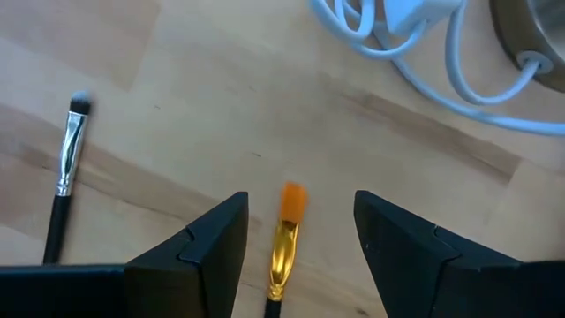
<question>In normalised coordinates running from -1 at the right edge to +1 at the left edge, is the silver ferrule @ 71,147's horizontal coordinate negative or positive?
[a] positive
[b] negative</question>
<answer>a</answer>
<question>Tapping the silver ferrule @ 71,147 on its right edge sends it which way, toward the centre or away from the centre of the image?
[a] toward the centre
[b] away from the centre</question>
<answer>b</answer>
